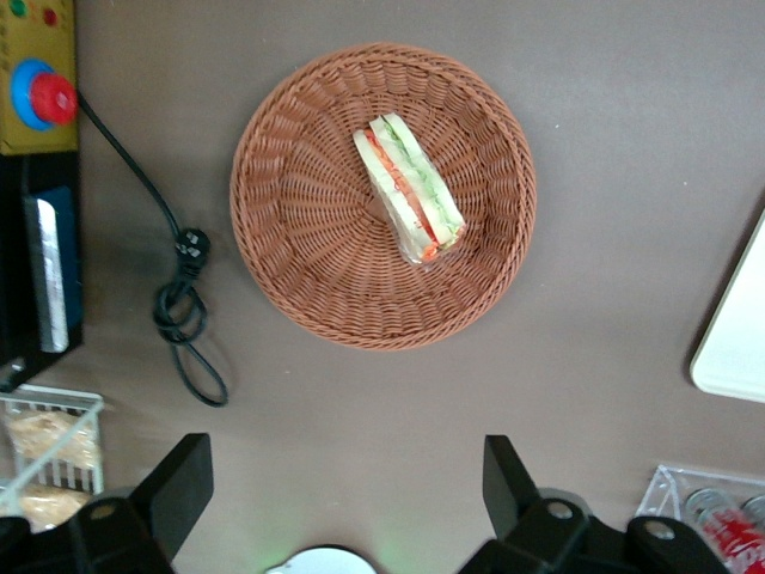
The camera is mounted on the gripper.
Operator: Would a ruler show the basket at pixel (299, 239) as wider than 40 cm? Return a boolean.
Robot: false
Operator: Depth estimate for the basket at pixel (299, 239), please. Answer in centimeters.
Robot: 50.2
